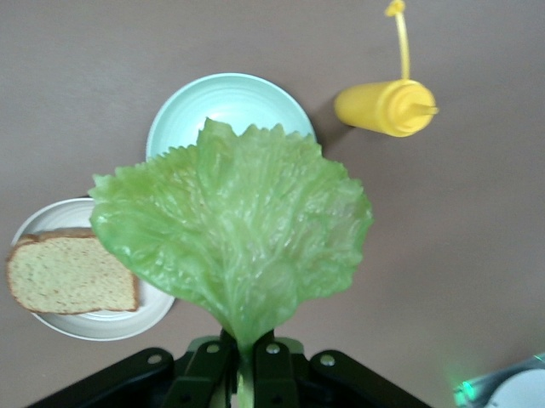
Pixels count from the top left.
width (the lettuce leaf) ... 8.7 centimeters
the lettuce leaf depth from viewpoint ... 12.6 centimeters
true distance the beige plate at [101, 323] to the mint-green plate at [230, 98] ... 34.1 centimeters
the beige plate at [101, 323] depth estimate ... 43.8 centimeters
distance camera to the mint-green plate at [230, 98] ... 38.4 centimeters
